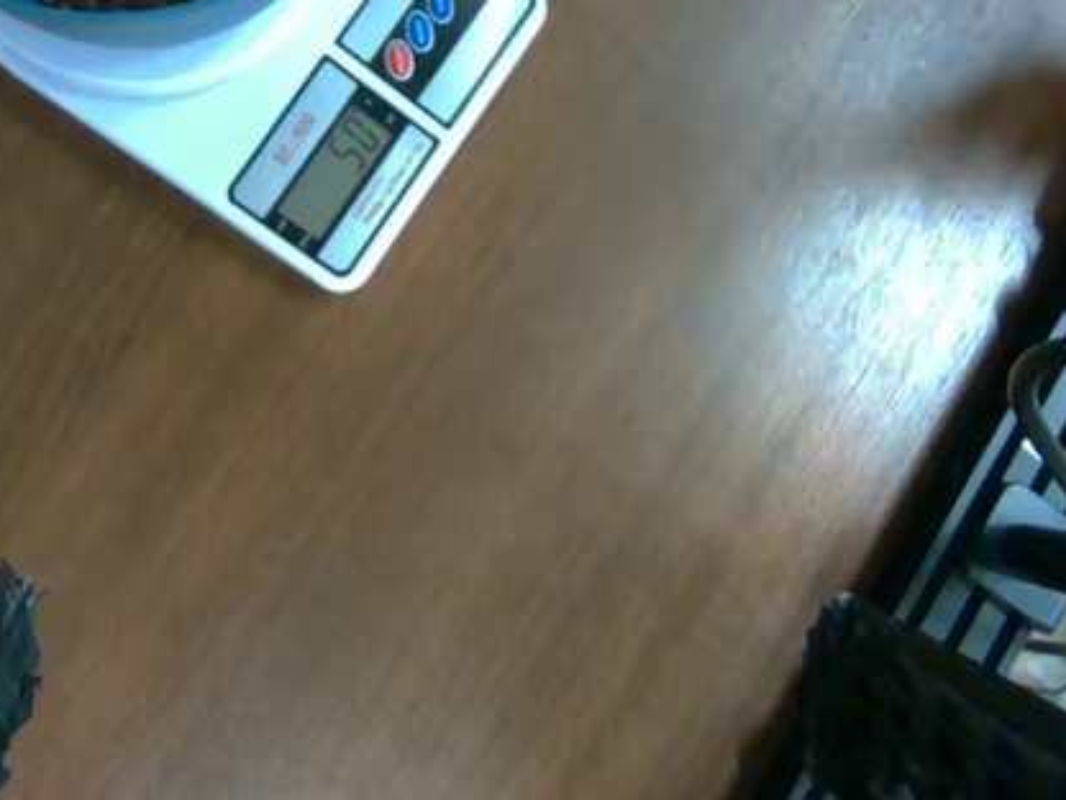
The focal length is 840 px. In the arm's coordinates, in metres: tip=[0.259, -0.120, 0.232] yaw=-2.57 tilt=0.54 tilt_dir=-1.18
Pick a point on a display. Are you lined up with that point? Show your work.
Display: pixel (349, 150)
Where the gripper would land: (368, 466)
Gap right in the image ≈ -0.010 m
Gap up in the image ≈ 0.123 m
Image right, in the arm's axes = (cos(yaw), sin(yaw)) = (cos(-2.57), sin(-2.57)) = (-0.841, -0.541)
Image up, in the arm's axes = (-sin(yaw), cos(yaw)) = (0.541, -0.841)
Move = gap right * image right + gap up * image up = -0.010 * (-0.841, -0.541) + 0.123 * (0.541, -0.841) = (0.075, -0.098) m
New position = tip + move = (0.259, -0.120) + (0.075, -0.098) = (0.334, -0.218) m
Length of the move = sqrt(0.075^2 + (-0.098)^2) = 0.123 m
Lined up (within 0.02 m)? 0.123 >= 0.02, so no
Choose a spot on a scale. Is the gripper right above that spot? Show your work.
Scale: pixel (298, 116)
Where the gripper would land: (368, 466)
Gap right in the image ≈ -0.030 m
Gap up in the image ≈ 0.135 m
Image right, in the arm's axes = (cos(yaw), sin(yaw)) = (cos(-2.57), sin(-2.57)) = (-0.841, -0.541)
Image up, in the arm's axes = (-sin(yaw), cos(yaw)) = (0.541, -0.841)
Move = gap right * image right + gap up * image up = -0.030 * (-0.841, -0.541) + 0.135 * (0.541, -0.841) = (0.098, -0.097) m
New position = tip + move = (0.259, -0.120) + (0.098, -0.097) = (0.357, -0.217) m
Length of the move = sqrt(0.098^2 + (-0.097)^2) = 0.138 m
Lined up (within 0.02 m)? 0.138 >= 0.02, so no
